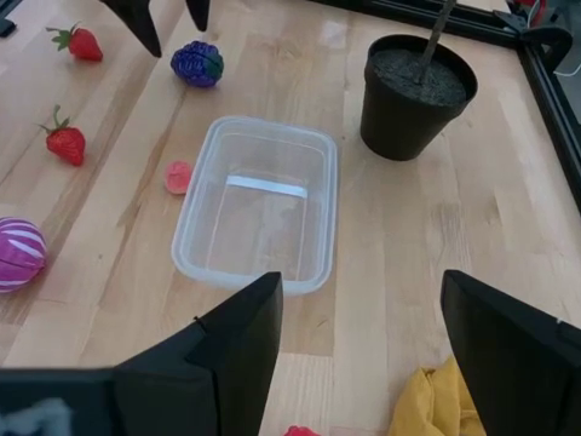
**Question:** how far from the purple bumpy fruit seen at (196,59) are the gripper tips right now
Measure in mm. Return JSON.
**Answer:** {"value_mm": 405}

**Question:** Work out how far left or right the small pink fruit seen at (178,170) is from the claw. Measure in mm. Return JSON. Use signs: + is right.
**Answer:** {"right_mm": -148}

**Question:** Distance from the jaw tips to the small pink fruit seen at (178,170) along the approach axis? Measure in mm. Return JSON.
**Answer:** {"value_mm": 268}

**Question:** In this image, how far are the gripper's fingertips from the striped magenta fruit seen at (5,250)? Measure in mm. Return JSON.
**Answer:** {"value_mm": 283}

